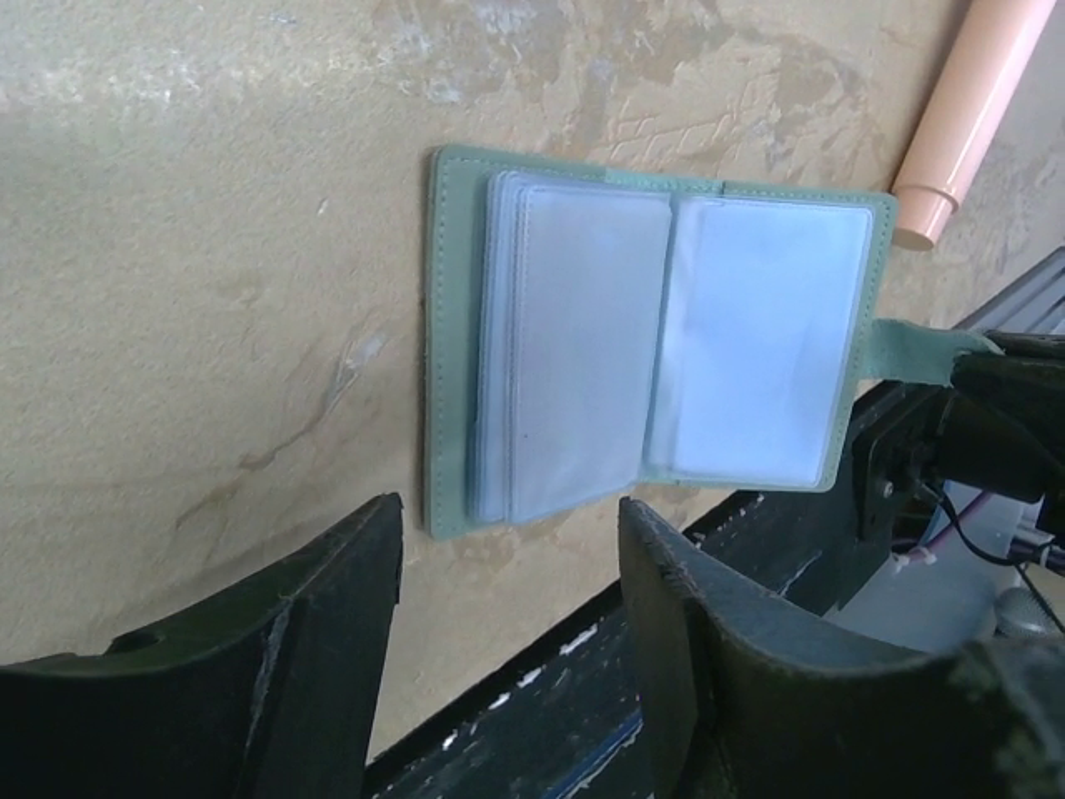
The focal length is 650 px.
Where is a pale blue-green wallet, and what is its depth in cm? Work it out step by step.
Location: (634, 328)
Edges: (427, 342), (991, 347)
Span in pixels = √((991 − 427)² + (347 − 342)²) = 564 px
Physical span ≈ 15.8 cm
Depth = focal length × physical span / span in pixels = 650 × 15.8 / 564 = 18.2 cm
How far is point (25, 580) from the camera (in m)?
0.123
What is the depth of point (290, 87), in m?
0.132
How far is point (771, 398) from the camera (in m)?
0.211
